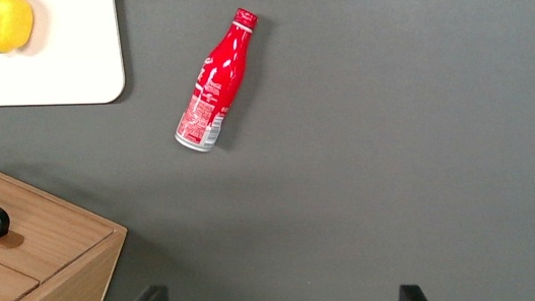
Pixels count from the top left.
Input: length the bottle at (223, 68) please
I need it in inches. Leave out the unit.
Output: 7.3
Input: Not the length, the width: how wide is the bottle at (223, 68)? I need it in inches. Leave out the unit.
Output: 2.0
